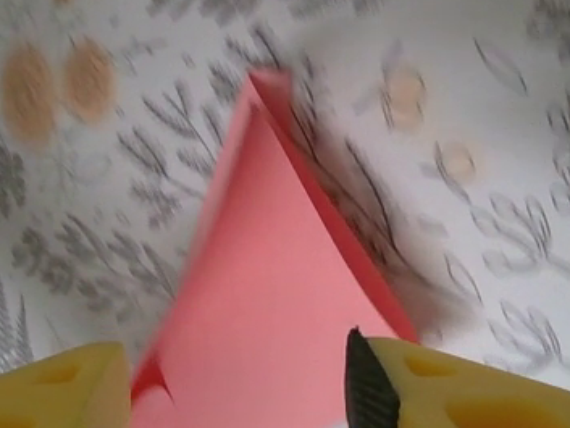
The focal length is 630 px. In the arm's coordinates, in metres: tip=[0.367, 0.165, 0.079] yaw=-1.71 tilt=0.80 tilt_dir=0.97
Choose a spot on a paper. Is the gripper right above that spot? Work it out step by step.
Paper: pixel (262, 289)
Where the gripper would land: (437, 257)
Error right in the image ≈ -0.045 m
Error up in the image ≈ -0.016 m
Image right, in the arm's axes = (cos(yaw), sin(yaw)) = (cos(-1.71), sin(-1.71)) = (-0.139, -0.990)
Image up, in the arm's axes = (-sin(yaw), cos(yaw)) = (0.990, -0.139)
Move = error right × image right + error up × image up = -0.045 × (-0.139, -0.990) + (-0.016) × (0.990, -0.139) = (-0.010, 0.047) m
Target = tip + move = (0.367, 0.165) + (-0.010, 0.047) = (0.357, 0.212) m
Length of the move = √((-0.010)² + 0.047²) = 0.048 m
Lined up (within 0.02 m)? 0.048 ≥ 0.02, so no
